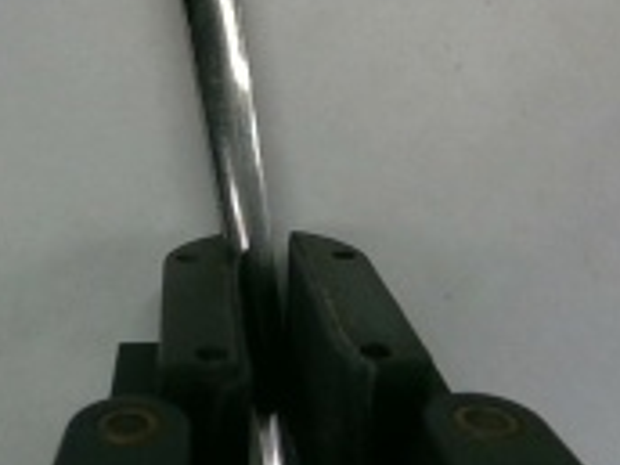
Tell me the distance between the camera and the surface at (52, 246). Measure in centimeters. I'd estimate 10.5 centimeters.
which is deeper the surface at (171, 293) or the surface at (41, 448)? The surface at (41, 448) lies farther out.
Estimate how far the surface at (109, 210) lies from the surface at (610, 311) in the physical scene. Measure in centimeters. Estimated: 7.4 centimeters.
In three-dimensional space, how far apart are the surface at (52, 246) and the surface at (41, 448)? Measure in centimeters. My estimate is 2.9 centimeters.
